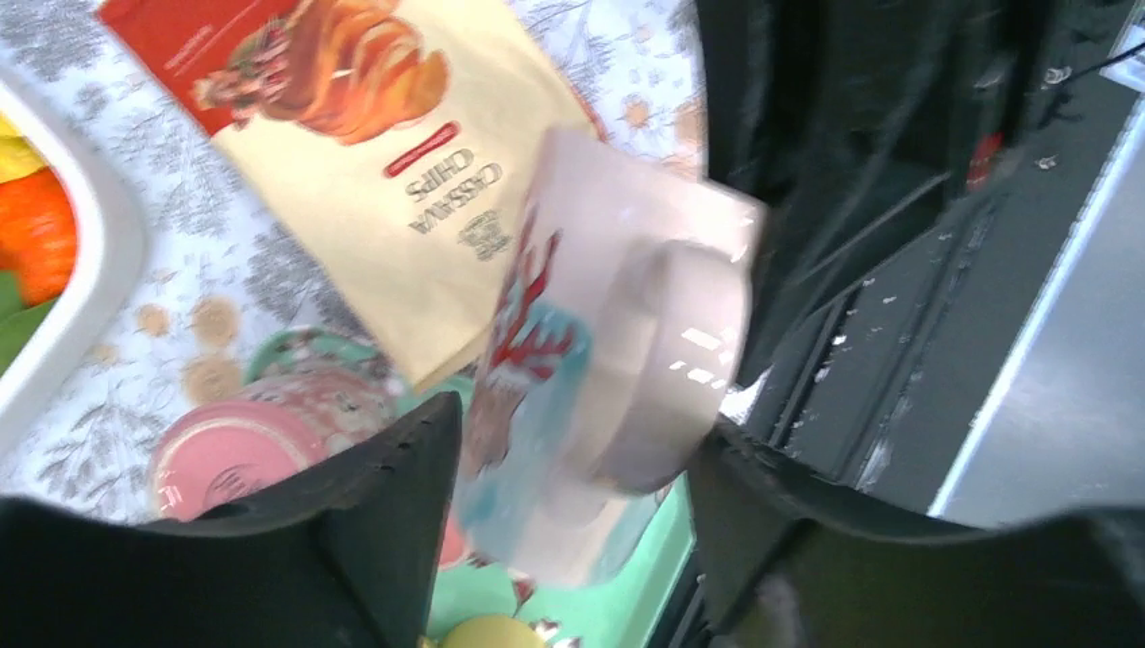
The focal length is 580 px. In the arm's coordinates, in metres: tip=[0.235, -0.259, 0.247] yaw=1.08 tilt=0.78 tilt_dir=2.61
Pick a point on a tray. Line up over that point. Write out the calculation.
Tray: at (108, 215)
Spot straight below the gripper: (564, 390)
Offset right in the picture ~ -0.234 m
Offset up in the picture ~ 0.063 m
Picture right, in the arm's axes = (cos(yaw), sin(yaw)) = (cos(1.08), sin(1.08)) = (0.471, 0.882)
Picture up, in the arm's axes = (-sin(yaw), cos(yaw)) = (-0.882, 0.471)
Move = offset right * picture right + offset up * picture up = -0.234 * (0.471, 0.882) + 0.063 * (-0.882, 0.471) = (-0.166, -0.177) m
Goal = tip + move = (0.235, -0.259) + (-0.166, -0.177) = (0.069, -0.436) m
Length of the move = sqrt((-0.166)**2 + (-0.177)**2) = 0.243 m
Lined up before the move (within 0.02 m)? 0.243 >= 0.02, so no
